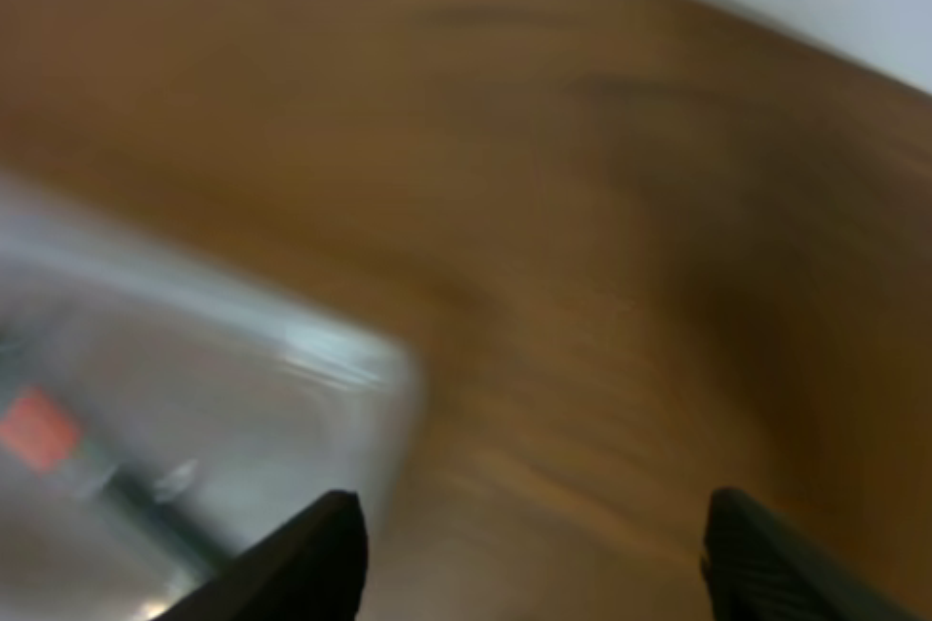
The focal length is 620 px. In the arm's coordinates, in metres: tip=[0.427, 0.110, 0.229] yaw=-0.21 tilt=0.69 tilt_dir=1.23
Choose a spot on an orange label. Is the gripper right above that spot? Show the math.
Orange label: pixel (37, 431)
Spot straight below the gripper: (476, 490)
Error right in the image ≈ -0.224 m
Error up in the image ≈ 0.026 m
Image right, in the arm's axes = (cos(yaw), sin(yaw)) = (cos(-0.21), sin(-0.21)) = (0.978, -0.208)
Image up, in the arm's axes = (-sin(yaw), cos(yaw)) = (0.208, 0.978)
Move = error right × image right + error up × image up = -0.224 × (0.978, -0.208) + 0.026 × (0.208, 0.978) = (-0.214, 0.072) m
New position = tip + move = (0.427, 0.110) + (-0.214, 0.072) = (0.213, 0.182) m
Distance to move = √((-0.214)² + 0.072²) = 0.226 m
Lined up (within 0.02 m)? 0.226 ≥ 0.02, so no
